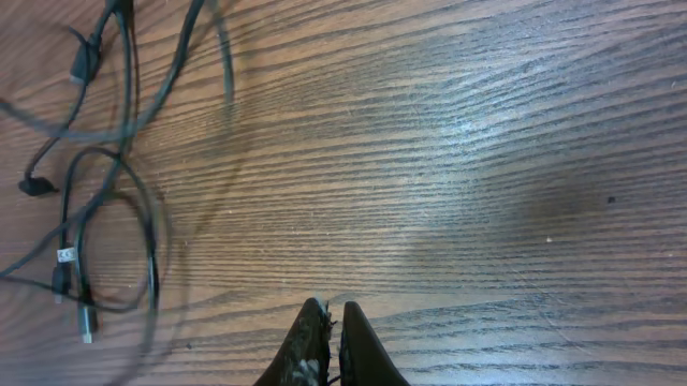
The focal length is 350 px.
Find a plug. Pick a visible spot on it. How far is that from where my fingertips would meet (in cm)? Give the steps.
Where the fingertips would meet: pixel (339, 319), depth ≈ 9.5 cm
Plug: pixel (87, 60), depth ≈ 23.8 cm
Ahead = object depth − fingertip depth = 23.8 − 9.5 = 14.3 cm
Right of the fingertips ≈ -17.4 cm
Down from the fingertips ≈ -12.5 cm
Straight-line distance = √(ahead² + right² + down²) = √(14.3² + (-17.4)² + (-12.5)²) = 25.8 cm
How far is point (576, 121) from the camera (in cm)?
12.7
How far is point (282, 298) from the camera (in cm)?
18.9
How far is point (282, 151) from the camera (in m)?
0.181
